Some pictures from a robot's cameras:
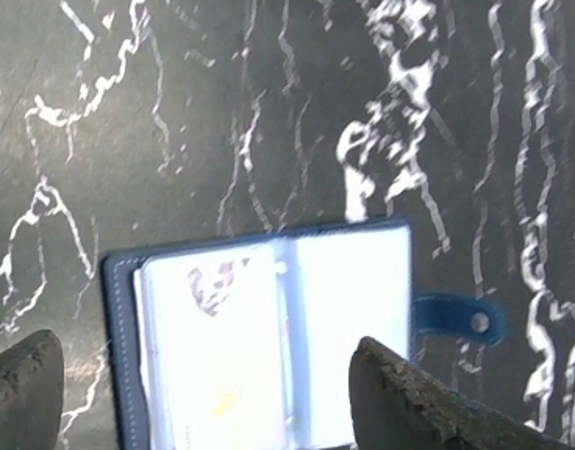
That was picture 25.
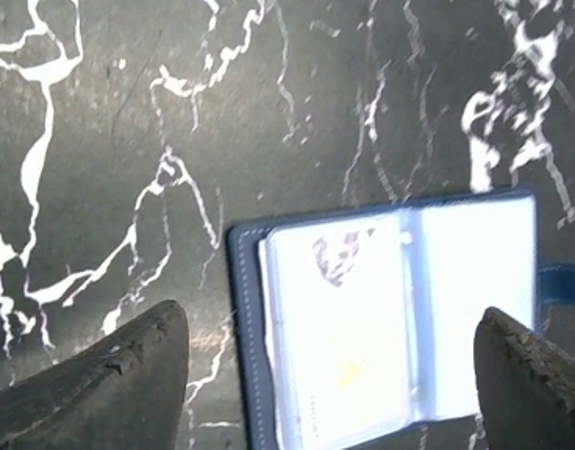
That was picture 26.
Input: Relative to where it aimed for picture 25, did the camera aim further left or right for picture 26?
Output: left
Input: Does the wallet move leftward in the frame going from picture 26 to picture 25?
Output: yes
